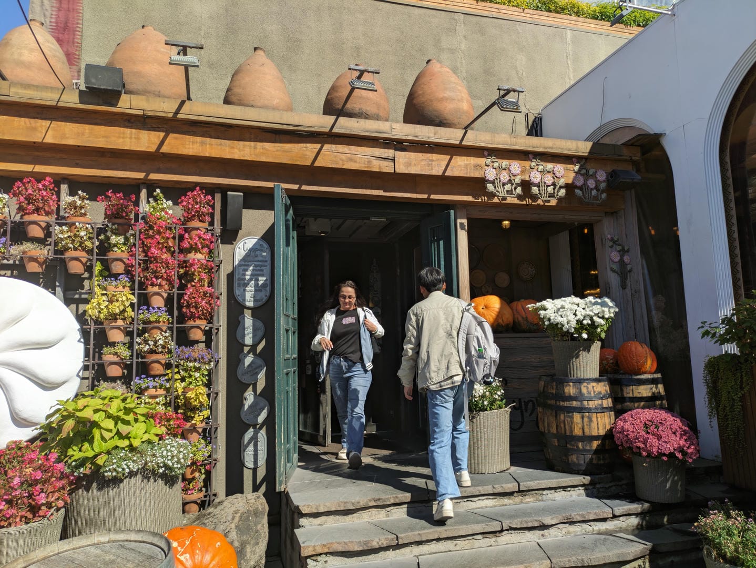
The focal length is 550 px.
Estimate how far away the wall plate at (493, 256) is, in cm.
685.0
